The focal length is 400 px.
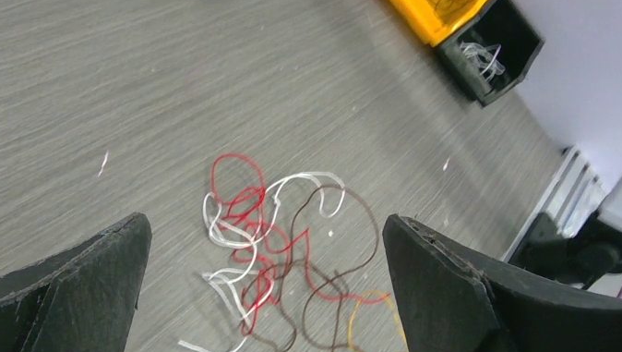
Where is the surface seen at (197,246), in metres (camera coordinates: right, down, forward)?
(-0.106, 0.065, 0.362)

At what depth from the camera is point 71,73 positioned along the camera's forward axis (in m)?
0.35

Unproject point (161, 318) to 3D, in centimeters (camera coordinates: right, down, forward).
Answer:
(-12.6, 12.0, 32.8)

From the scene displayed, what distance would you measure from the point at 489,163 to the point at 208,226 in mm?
462

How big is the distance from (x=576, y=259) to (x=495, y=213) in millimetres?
114

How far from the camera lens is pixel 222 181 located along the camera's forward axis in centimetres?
39.5

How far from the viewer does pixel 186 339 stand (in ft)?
1.09

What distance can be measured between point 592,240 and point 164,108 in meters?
0.52

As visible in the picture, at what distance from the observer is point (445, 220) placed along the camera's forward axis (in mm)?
545

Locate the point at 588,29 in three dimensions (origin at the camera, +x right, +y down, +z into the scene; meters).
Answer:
(0.457, -0.243, 0.688)

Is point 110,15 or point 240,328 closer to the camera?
point 240,328

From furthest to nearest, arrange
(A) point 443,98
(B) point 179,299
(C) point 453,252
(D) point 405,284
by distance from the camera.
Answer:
(A) point 443,98 → (B) point 179,299 → (D) point 405,284 → (C) point 453,252

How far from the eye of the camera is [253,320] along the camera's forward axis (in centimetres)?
36.8

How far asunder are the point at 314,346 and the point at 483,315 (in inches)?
13.33

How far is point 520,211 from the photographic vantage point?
0.64 metres

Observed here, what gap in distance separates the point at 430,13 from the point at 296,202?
0.37m

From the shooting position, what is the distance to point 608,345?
56 millimetres

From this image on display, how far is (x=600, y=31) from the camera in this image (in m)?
0.68

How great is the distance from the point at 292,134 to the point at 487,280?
0.38 metres

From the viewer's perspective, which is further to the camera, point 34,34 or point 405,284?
point 34,34

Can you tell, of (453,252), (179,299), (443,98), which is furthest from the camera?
(443,98)

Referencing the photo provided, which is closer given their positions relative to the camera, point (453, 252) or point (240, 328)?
point (453, 252)

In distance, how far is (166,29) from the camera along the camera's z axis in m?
0.41
